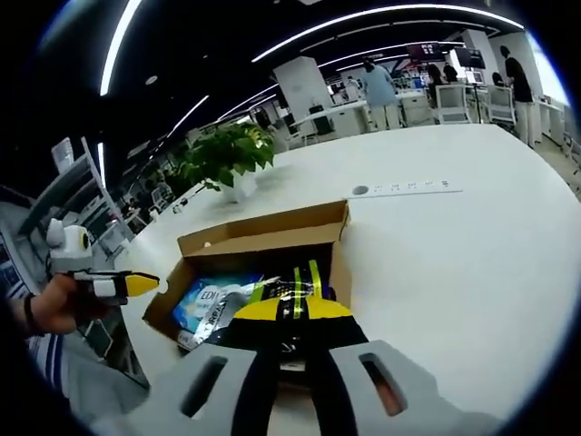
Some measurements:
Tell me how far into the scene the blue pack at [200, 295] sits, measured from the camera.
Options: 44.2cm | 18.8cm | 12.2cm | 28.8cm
28.8cm

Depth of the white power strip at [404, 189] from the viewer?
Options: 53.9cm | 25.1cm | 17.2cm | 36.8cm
36.8cm

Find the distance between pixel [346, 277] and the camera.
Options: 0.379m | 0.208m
0.208m

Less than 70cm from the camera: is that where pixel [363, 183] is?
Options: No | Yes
Yes

